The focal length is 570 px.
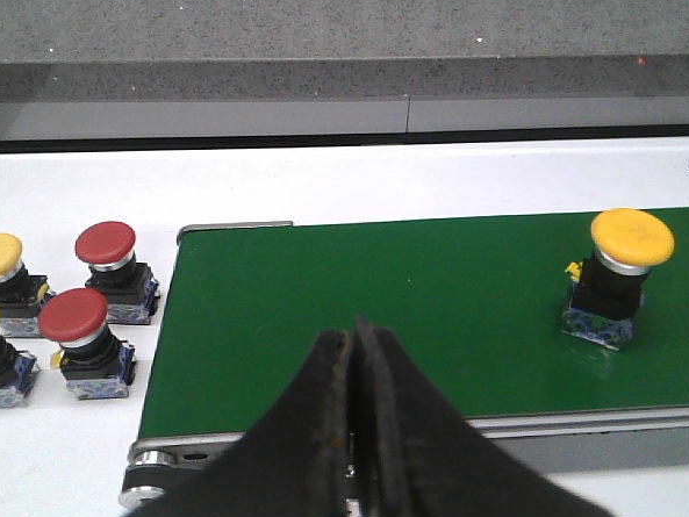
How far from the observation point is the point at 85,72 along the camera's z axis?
1.672ft

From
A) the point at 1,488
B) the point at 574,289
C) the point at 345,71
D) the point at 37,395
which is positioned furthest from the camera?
the point at 345,71

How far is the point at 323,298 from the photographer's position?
1.153 feet

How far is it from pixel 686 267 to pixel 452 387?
0.587 ft

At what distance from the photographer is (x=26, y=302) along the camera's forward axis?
39.4 centimetres

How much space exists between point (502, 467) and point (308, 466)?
0.022 metres

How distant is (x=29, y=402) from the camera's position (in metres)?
0.384

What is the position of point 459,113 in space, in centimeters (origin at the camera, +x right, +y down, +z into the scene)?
(11.4, -14.3, 55.7)

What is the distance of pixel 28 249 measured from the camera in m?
0.479

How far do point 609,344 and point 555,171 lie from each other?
0.261 meters

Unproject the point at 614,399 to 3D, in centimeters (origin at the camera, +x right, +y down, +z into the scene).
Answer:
(14.0, 7.3, 30.1)

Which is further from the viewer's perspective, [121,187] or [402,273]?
[121,187]

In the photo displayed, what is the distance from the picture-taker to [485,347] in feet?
1.061

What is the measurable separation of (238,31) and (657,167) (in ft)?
1.375

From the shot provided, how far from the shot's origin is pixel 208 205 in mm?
514

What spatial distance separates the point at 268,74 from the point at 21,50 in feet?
0.734

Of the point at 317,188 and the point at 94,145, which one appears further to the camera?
the point at 94,145

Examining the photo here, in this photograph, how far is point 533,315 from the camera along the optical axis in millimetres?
338

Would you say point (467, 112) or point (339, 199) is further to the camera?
point (467, 112)

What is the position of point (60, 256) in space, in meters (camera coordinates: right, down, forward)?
(-0.232, -0.002, 0.473)

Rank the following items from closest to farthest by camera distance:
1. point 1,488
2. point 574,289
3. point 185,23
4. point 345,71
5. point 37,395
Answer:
point 574,289, point 1,488, point 37,395, point 345,71, point 185,23

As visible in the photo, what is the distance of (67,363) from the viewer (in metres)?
0.361

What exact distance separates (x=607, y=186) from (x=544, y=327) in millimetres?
254
